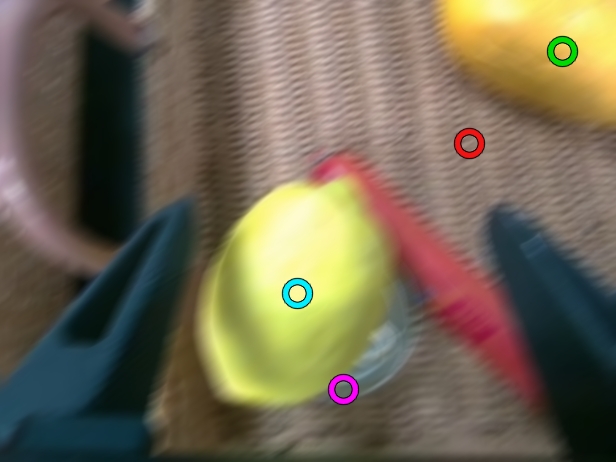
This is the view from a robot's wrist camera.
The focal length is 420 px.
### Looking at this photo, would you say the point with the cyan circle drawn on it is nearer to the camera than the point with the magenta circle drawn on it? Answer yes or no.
yes

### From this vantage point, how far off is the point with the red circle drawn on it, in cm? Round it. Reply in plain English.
Roughly 24 cm.

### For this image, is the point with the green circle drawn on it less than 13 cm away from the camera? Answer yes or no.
no

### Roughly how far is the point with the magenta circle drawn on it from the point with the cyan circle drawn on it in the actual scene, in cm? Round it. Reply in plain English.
Approximately 8 cm.

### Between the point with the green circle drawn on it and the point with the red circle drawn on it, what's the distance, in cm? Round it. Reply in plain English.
Close to 6 cm.

